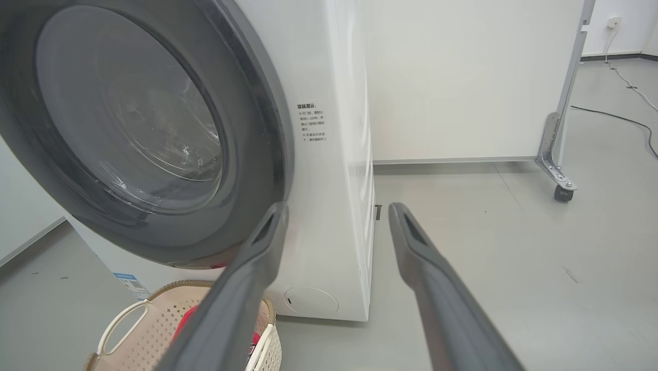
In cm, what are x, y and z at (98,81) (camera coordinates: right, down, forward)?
(-32.0, -14.5, 35.6)

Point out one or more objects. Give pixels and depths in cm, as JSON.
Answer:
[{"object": "basket", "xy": [145, 325], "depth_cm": 44.2}, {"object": "machine", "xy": [333, 219], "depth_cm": 35.7}]

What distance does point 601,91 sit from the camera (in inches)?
57.99

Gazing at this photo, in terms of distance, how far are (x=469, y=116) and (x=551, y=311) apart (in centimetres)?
57.0

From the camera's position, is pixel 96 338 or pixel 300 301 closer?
pixel 300 301

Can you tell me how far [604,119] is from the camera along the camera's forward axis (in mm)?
1167

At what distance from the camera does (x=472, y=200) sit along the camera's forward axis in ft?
2.649

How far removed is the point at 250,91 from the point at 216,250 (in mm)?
241

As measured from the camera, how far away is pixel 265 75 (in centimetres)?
25.1

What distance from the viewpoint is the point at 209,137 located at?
37.0 centimetres

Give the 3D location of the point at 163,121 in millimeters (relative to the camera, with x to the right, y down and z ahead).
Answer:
(-243, -93, 379)

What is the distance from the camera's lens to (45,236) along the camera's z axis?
0.964 m

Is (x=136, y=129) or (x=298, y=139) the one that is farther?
(x=136, y=129)

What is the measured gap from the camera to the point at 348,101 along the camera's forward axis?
309 millimetres

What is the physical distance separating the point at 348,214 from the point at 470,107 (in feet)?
2.164

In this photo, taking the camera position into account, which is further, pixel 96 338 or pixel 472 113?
pixel 472 113

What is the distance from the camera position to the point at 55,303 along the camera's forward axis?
2.171ft

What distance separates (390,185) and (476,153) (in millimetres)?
302
